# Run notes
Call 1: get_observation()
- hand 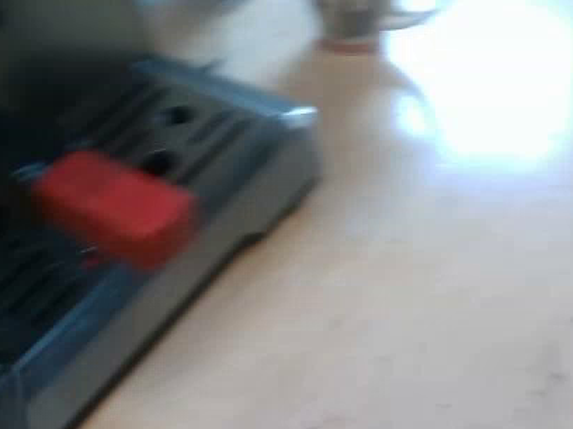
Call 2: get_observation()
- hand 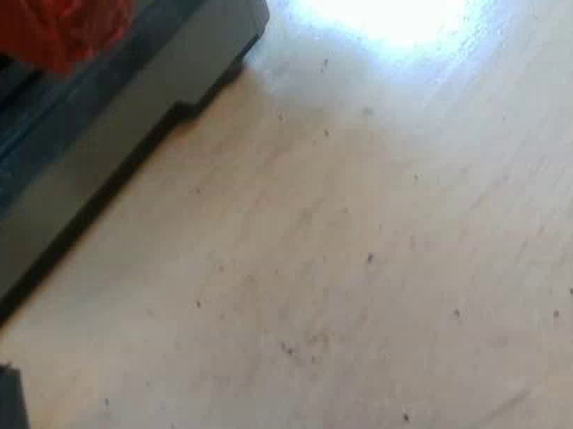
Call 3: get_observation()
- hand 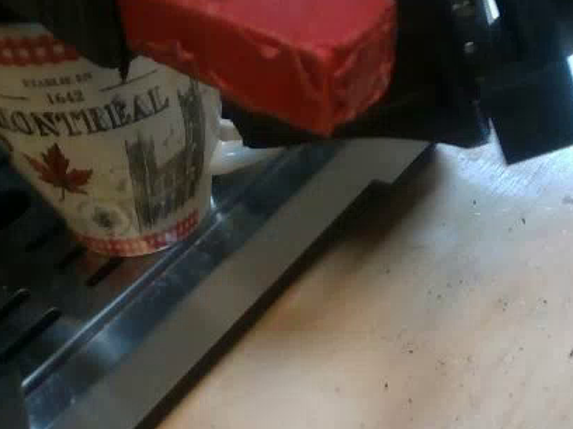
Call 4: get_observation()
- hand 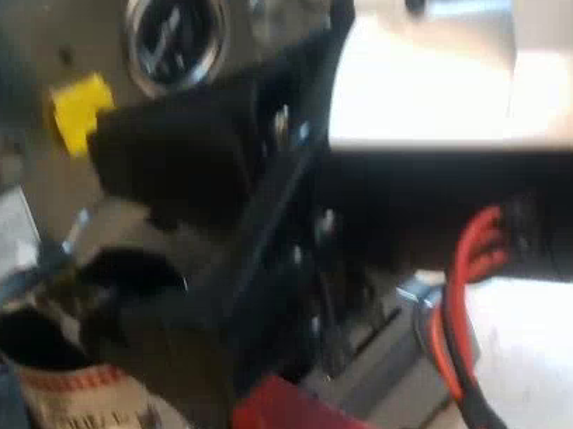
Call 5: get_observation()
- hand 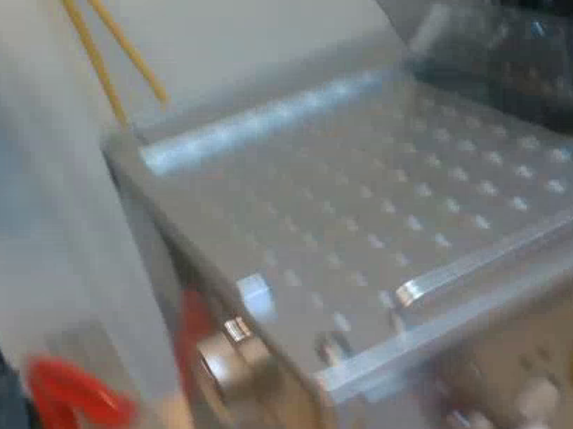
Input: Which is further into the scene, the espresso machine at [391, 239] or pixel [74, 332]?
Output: Pixel [74, 332].
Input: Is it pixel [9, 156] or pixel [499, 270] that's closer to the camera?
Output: Pixel [499, 270].
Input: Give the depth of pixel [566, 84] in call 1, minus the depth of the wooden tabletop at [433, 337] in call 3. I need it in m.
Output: 0.260 m.
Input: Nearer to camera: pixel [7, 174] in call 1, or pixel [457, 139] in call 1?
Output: Pixel [7, 174] in call 1.
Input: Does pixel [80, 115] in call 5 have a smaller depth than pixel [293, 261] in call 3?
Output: No.
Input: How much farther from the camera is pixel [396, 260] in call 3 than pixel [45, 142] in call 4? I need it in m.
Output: 0.098 m.
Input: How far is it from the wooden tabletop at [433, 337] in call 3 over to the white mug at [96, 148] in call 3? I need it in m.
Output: About 0.149 m.
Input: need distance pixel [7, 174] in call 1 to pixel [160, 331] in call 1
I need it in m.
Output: About 0.207 m.
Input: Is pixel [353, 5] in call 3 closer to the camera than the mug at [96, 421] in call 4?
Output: Yes.
